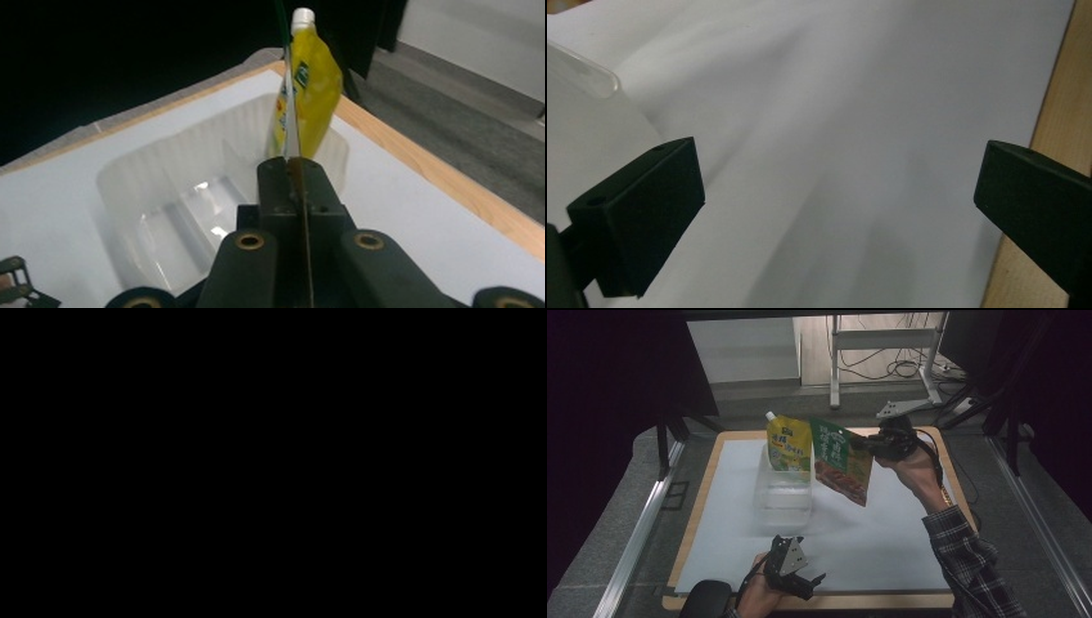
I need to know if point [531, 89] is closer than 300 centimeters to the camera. Yes.
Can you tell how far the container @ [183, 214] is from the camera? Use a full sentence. The depth of the container @ [183, 214] is 40.7 centimeters.
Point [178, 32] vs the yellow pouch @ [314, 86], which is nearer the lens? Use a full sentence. Between point [178, 32] and the yellow pouch @ [314, 86], the lens is nearest to the yellow pouch @ [314, 86].
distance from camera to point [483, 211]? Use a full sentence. The distance between the camera and point [483, 211] comes out to 43.1 centimeters.
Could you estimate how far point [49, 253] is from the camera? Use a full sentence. The photo places point [49, 253] at a depth of 37.3 centimeters.
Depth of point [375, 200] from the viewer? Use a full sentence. Looking through the camera, point [375, 200] is about 41.8 centimeters away.
